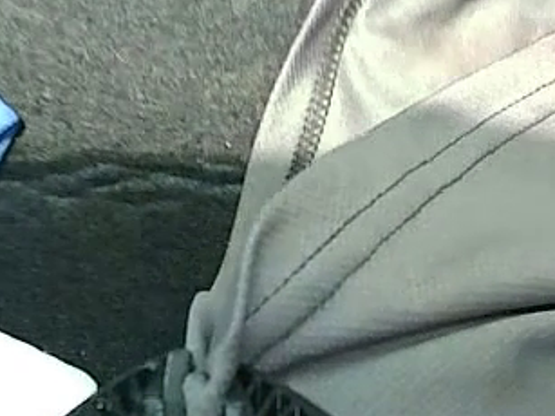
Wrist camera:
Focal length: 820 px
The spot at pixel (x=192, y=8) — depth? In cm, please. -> 22.0 cm
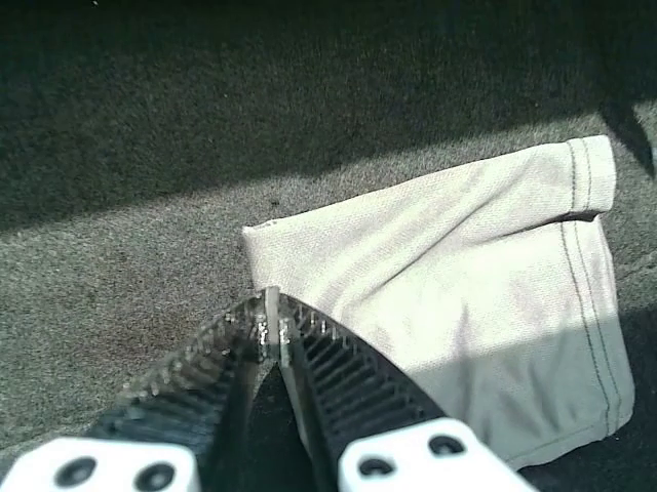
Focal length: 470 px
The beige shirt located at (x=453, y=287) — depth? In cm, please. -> 24.7 cm
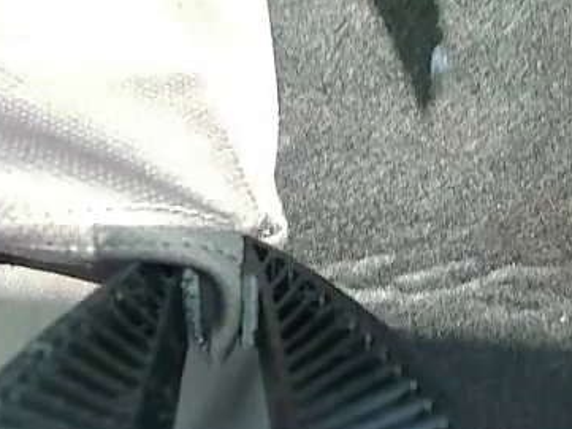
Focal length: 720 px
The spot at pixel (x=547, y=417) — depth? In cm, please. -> 23.4 cm
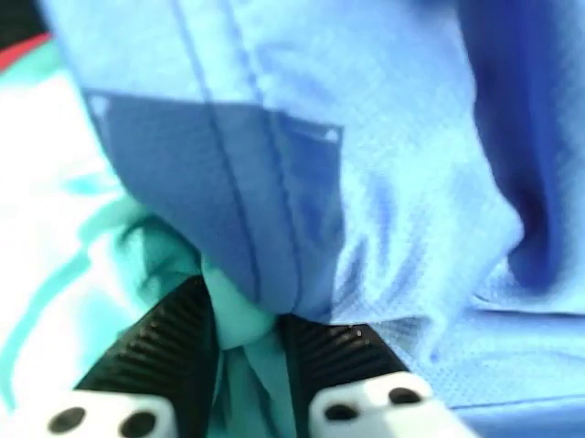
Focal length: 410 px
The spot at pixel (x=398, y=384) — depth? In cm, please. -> 7.9 cm
